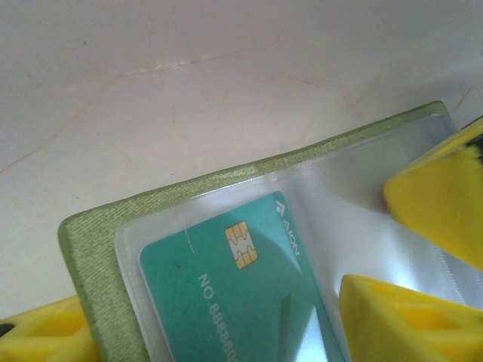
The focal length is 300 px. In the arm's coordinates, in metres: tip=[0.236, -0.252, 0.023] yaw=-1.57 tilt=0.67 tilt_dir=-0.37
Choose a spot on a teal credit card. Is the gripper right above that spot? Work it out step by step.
Teal credit card: at (230, 282)
Where the gripper would land: (246, 290)
Gap right in the image ≈ -0.007 m
Gap up in the image ≈ 0.004 m
Image right, in the arm's axes = (cos(yaw), sin(yaw)) = (cos(-1.57), sin(-1.57)) = (0.001, -1.000)
Image up, in the arm's axes = (-sin(yaw), cos(yaw)) = (1.000, 0.001)
Move = gap right × image right + gap up × image up = -0.007 × (0.001, -1.000) + 0.004 × (1.000, 0.001) = (0.004, 0.007) m
Goal = tip + move = (0.236, -0.252) + (0.004, 0.007) = (0.240, -0.245) m
Length of the move = √(0.004² + 0.007²) = 0.008 m
Lined up (within 0.02 m)? 0.008 < 0.02, so yes
